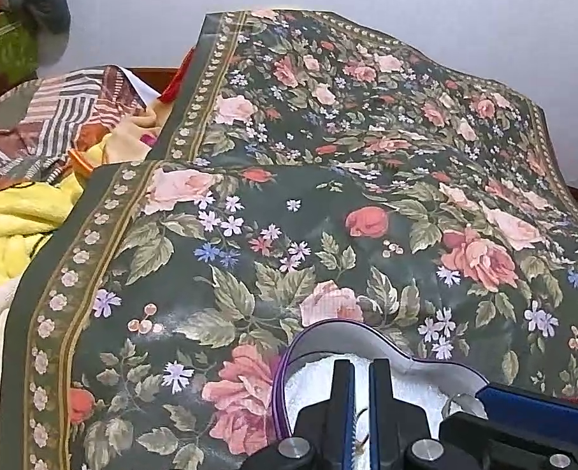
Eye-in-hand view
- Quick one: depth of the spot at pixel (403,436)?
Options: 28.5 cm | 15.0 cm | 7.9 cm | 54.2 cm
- 7.9 cm
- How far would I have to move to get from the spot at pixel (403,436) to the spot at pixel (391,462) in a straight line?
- 1.0 cm.
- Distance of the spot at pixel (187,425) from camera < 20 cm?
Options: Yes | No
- Yes
